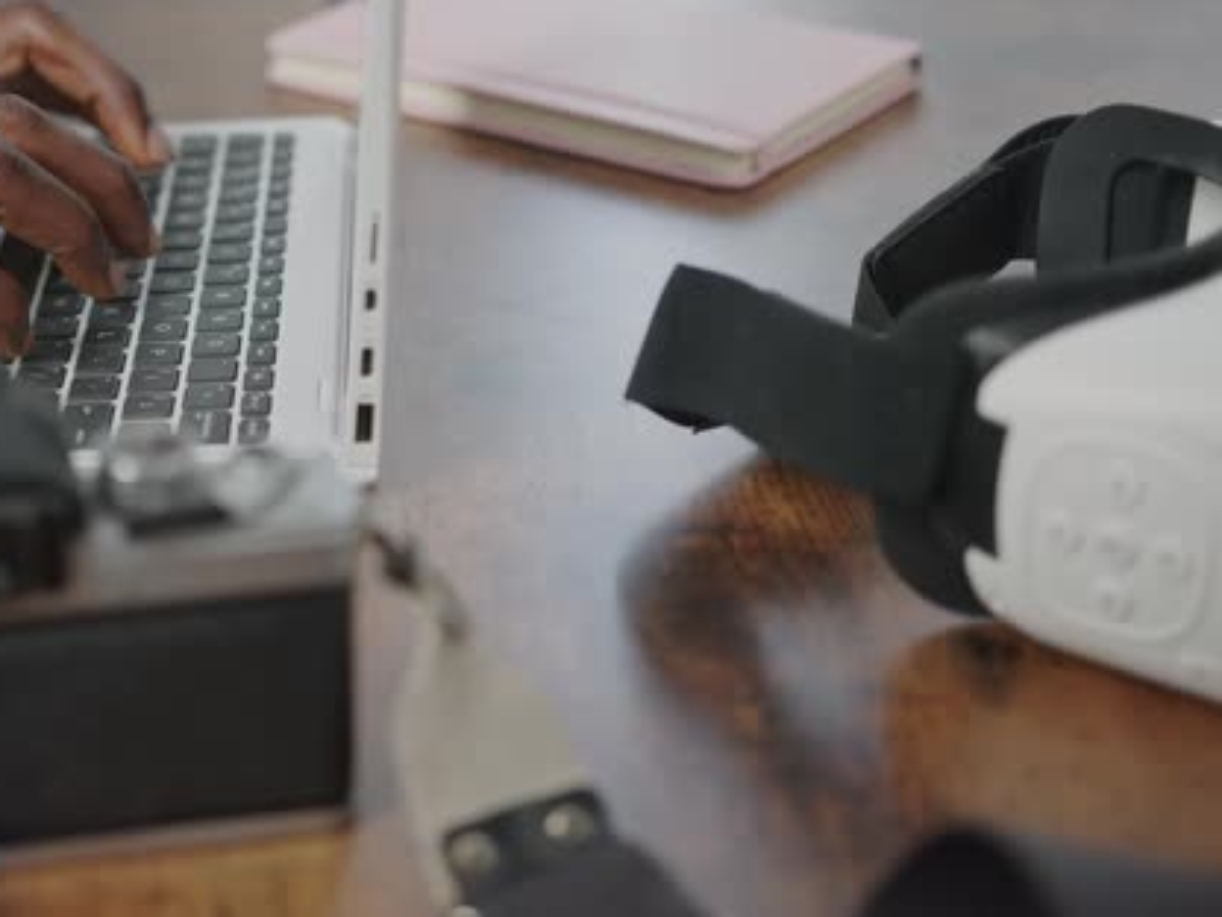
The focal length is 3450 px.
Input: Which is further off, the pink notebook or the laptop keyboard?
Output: The pink notebook, by depth.
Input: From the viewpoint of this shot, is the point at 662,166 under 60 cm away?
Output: no
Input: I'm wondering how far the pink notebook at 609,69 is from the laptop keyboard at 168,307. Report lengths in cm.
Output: Estimated: 21.0 cm.
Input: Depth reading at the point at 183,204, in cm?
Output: I'd estimate 102.3 cm.
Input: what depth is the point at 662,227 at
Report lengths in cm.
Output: Its depth is about 101.3 cm.
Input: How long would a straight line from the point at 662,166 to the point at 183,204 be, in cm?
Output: It comes to 14.7 cm.
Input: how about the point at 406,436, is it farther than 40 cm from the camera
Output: yes
